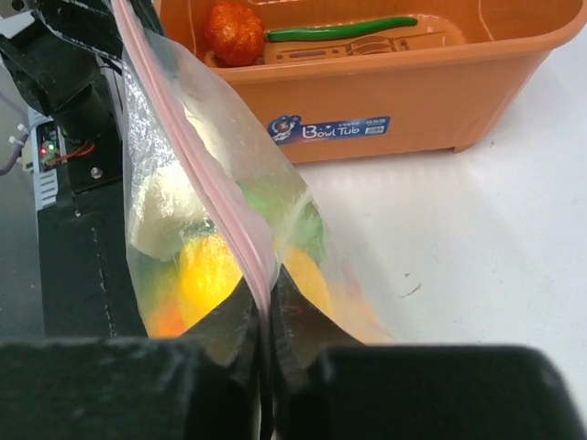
The gripper needs to line up with the red fruit at column 233, row 27; what side-to-side move does that take? Report lengths in inches. Number only. Count right as positive. -1.8
What's the distance to the red fruit at column 233, row 27 from the camera position? Report lengths in inches. Number only. 19.3
